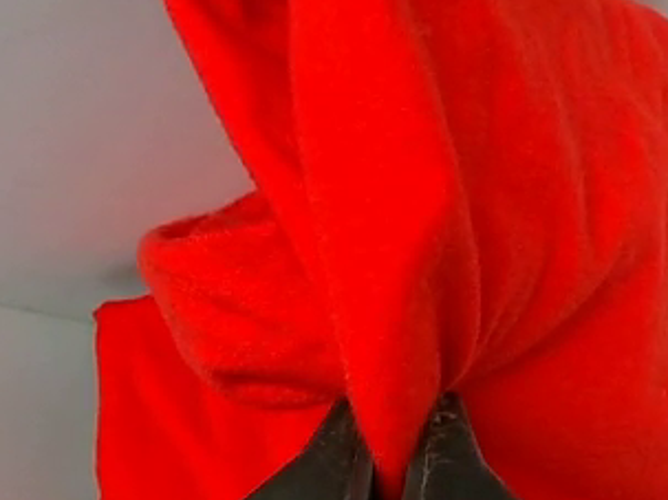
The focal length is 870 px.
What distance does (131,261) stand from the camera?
0.45m

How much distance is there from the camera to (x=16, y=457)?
445mm

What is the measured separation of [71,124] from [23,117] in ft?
0.05

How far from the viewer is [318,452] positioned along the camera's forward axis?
0.361ft

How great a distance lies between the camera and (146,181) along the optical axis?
0.37 metres

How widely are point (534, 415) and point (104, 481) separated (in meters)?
0.32

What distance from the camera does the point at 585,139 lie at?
173 millimetres

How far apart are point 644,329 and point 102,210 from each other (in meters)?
0.28

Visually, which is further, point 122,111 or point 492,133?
point 122,111

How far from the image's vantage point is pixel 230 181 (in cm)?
38.6

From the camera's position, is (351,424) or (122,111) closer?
(351,424)

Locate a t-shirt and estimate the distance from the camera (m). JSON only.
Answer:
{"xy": [499, 216], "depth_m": 0.143}

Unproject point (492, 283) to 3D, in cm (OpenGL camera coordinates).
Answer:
(2.6, -0.5, -13.8)

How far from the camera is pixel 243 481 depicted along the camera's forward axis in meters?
0.39

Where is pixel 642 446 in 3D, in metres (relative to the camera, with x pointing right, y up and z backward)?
(0.060, -0.038, -0.160)

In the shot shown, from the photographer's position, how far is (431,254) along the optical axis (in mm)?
121

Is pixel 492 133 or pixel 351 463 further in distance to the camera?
pixel 492 133

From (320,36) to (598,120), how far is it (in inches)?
2.99
